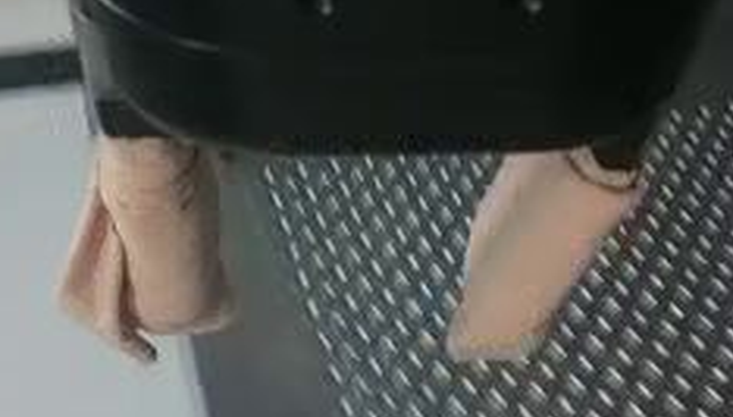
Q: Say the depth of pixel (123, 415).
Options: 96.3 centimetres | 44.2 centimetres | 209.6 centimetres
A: 44.2 centimetres
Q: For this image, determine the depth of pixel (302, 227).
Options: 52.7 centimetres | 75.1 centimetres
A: 52.7 centimetres
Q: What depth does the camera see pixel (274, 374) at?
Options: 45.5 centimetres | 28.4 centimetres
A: 45.5 centimetres
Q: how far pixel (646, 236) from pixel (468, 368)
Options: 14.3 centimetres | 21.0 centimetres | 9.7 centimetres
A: 14.3 centimetres
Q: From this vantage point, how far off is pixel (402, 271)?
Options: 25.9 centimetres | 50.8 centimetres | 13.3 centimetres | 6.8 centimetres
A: 50.8 centimetres
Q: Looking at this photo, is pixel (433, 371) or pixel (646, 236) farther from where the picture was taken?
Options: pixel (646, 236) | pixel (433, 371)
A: pixel (646, 236)
